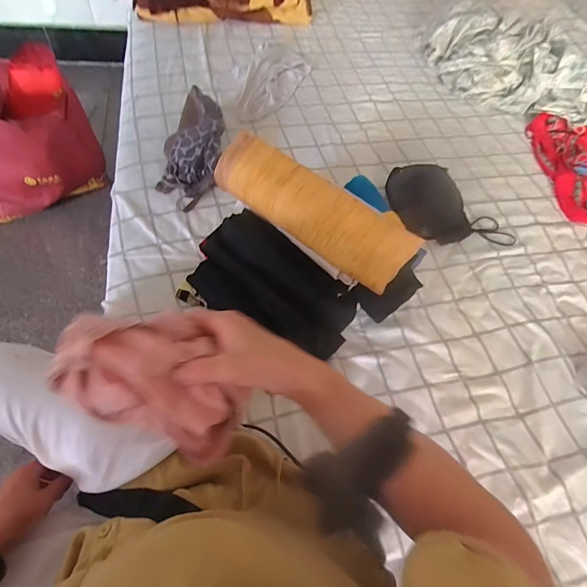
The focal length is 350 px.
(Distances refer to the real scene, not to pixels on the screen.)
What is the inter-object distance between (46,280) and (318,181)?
923 mm

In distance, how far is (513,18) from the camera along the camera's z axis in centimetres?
99.8

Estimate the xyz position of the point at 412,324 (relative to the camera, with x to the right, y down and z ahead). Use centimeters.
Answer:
(20.6, 5.8, 64.7)

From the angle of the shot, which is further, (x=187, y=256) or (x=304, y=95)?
(x=304, y=95)

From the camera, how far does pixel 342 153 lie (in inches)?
33.21

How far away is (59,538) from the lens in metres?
0.382

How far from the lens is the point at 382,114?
946 mm

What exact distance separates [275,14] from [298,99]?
0.360m

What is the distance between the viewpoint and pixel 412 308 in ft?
2.176

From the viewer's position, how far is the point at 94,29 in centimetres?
149.6

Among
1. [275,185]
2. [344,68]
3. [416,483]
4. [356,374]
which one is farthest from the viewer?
[344,68]

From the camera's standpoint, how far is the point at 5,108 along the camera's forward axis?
998 mm

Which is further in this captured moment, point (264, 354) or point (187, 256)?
point (187, 256)

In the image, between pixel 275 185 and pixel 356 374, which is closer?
pixel 275 185

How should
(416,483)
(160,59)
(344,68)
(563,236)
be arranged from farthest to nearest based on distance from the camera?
(344,68) → (160,59) → (563,236) → (416,483)

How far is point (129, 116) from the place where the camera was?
0.811 m

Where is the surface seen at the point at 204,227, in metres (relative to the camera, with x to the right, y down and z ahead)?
(-0.178, -0.128, 0.674)

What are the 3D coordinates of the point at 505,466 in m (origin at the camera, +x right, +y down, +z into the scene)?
(0.309, 0.258, 0.544)

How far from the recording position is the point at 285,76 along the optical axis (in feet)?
3.089

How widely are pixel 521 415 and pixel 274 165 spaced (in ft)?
1.795

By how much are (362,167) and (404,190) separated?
12.2cm

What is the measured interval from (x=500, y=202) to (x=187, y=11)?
97.1 centimetres

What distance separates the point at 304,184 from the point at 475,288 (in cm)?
41.2
